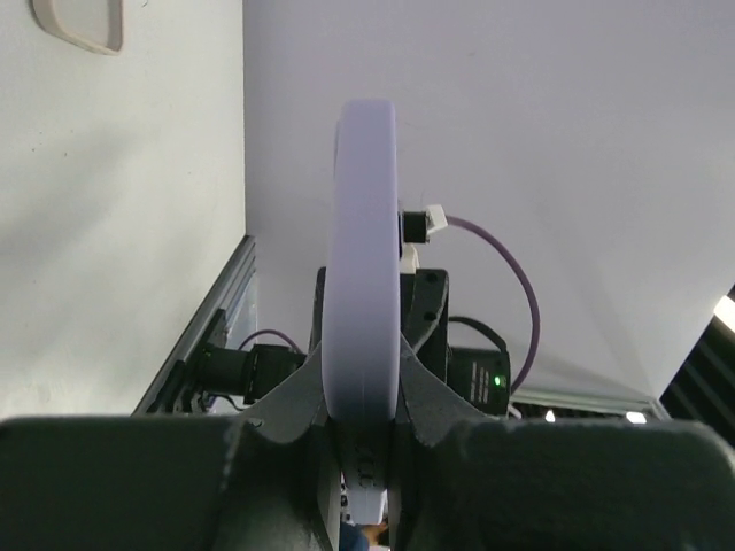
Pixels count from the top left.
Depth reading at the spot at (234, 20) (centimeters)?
58.5 centimetres

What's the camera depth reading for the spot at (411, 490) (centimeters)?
5.5 centimetres

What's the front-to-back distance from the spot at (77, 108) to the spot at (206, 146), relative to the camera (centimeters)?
24.5 centimetres

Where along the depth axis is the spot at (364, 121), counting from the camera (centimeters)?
9.8 centimetres

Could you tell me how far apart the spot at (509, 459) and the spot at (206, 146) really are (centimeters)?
58.3 centimetres

